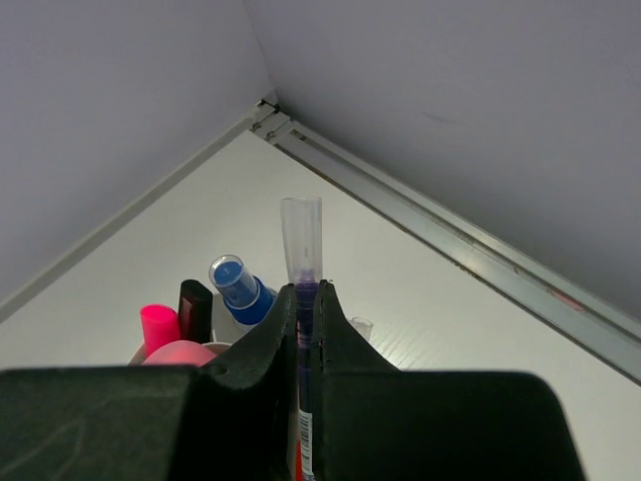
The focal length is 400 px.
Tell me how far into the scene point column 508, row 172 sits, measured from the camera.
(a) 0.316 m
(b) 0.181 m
a

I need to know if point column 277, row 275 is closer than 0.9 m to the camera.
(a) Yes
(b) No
a

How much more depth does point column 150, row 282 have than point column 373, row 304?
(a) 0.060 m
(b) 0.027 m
a

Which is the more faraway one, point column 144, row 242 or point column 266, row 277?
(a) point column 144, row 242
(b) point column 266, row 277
a

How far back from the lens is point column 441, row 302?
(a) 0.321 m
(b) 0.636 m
a

